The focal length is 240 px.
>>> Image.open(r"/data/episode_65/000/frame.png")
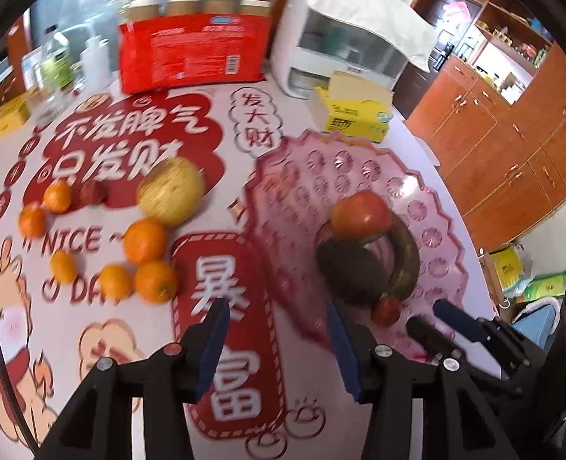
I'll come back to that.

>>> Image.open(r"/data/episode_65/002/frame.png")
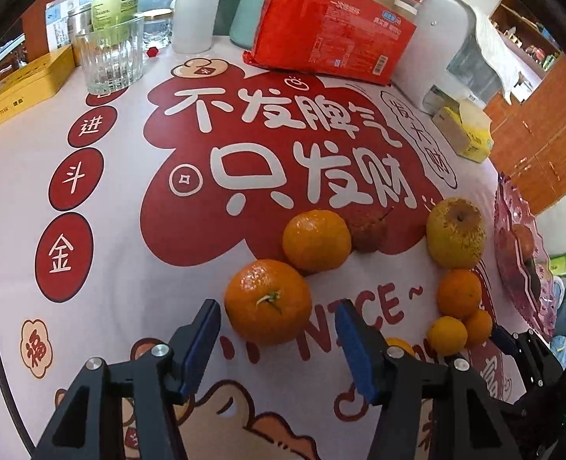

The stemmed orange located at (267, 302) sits 104 millimetres from the camera.
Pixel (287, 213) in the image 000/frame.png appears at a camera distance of 247 millimetres.
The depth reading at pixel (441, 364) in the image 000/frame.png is 64 millimetres.
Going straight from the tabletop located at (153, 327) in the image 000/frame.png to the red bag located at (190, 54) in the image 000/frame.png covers 430 millimetres.
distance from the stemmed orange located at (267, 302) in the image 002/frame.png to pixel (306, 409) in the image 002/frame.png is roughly 79 millimetres
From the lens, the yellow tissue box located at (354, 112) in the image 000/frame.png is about 365 millimetres away.
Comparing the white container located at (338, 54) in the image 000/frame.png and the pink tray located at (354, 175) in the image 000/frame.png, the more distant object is the white container.
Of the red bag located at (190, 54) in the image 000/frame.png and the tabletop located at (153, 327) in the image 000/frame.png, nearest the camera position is the tabletop.
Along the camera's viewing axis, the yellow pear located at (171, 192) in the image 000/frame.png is 198 millimetres out.
